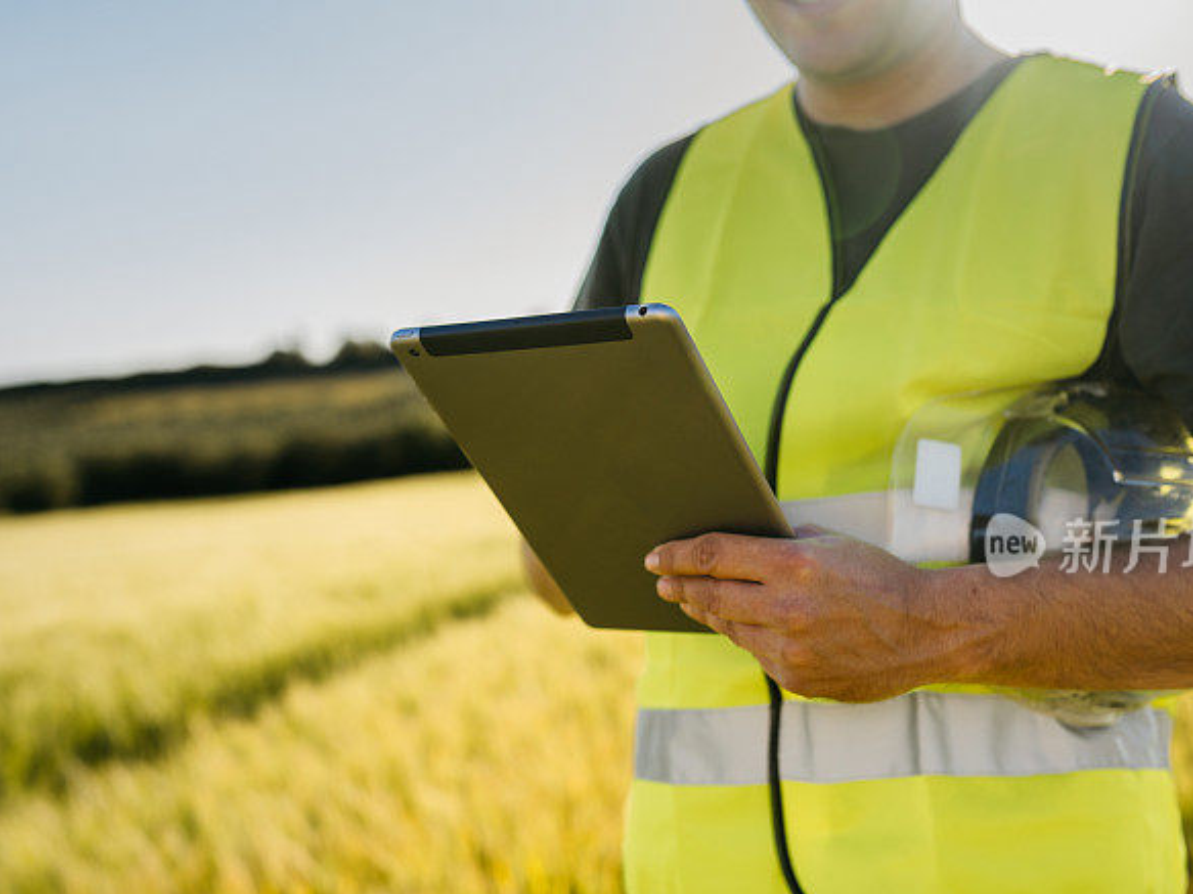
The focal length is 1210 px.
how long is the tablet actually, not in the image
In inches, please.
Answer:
Based on the photo, the length of the tablet is estimated at 10 in.
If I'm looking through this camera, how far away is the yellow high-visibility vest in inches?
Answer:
Measured from the camera, the yellow high-visibility vest is 33 in away.
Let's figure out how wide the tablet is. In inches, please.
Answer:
Side to side, the width of the tablet is about 6 in.
